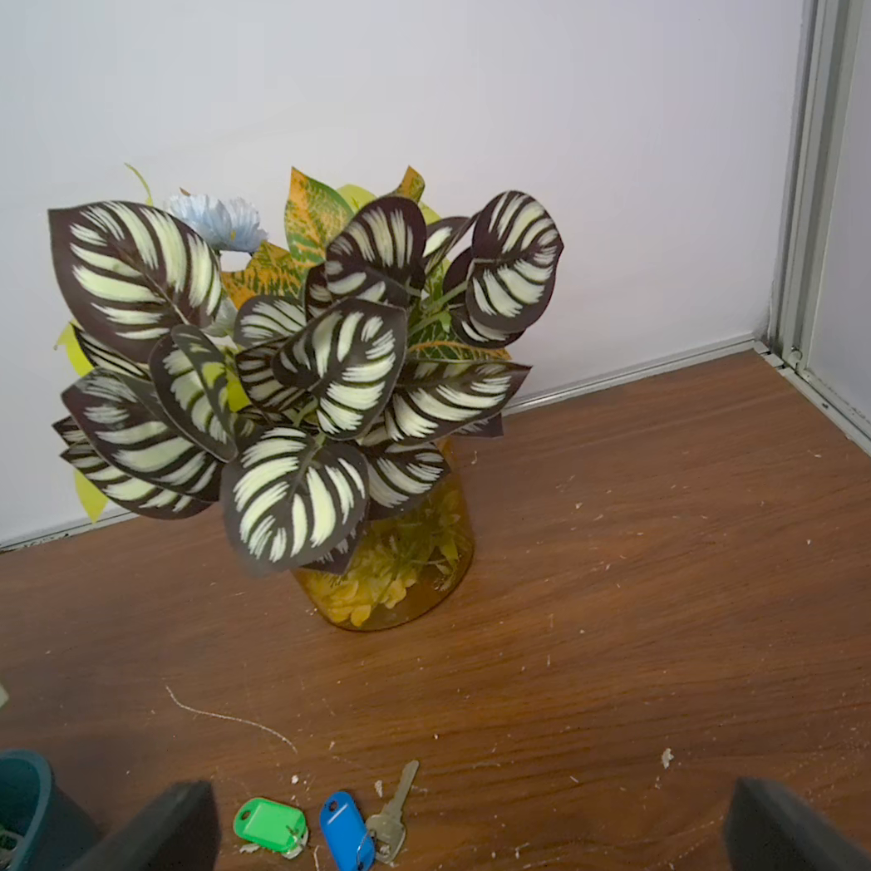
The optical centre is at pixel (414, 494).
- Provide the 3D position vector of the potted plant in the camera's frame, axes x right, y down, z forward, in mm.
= (-69, -43, 229)
